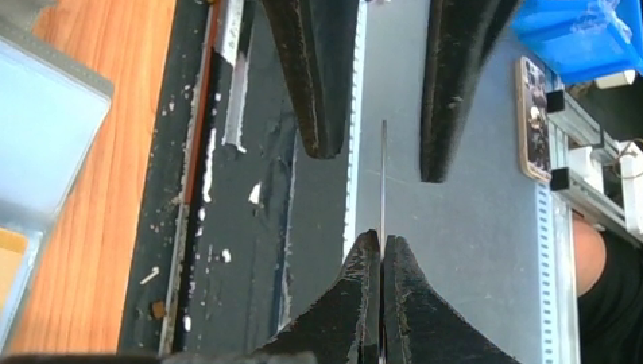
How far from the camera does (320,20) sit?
11.3 centimetres

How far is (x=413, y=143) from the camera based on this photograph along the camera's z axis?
49.6 centimetres

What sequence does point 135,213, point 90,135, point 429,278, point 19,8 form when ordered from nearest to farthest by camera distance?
point 19,8, point 90,135, point 135,213, point 429,278

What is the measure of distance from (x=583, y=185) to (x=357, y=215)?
0.45 m

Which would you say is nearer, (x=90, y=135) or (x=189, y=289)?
(x=90, y=135)

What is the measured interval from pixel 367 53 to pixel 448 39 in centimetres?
37.2

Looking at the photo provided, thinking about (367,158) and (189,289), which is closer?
(189,289)

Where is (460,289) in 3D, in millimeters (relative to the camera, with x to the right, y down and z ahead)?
(127, 98, 521)

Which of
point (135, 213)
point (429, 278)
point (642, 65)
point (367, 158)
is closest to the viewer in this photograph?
point (135, 213)

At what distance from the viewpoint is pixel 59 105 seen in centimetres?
25.4

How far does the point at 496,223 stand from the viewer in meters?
0.59

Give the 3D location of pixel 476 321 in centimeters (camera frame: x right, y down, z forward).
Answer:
(14.6, 13.1, 53.5)

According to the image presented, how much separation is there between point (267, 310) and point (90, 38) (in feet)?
0.58

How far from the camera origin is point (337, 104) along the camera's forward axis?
5.21 inches

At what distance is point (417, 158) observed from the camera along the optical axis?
49.7 cm

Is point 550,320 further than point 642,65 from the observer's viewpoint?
No

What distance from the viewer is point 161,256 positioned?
321mm

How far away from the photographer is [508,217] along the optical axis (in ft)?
2.02

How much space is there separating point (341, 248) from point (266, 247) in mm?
66

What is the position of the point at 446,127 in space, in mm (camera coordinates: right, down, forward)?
(26, -11, 117)

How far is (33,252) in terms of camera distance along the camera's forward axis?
25.5 cm

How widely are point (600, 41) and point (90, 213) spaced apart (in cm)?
62.2

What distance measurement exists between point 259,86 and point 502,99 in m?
0.37
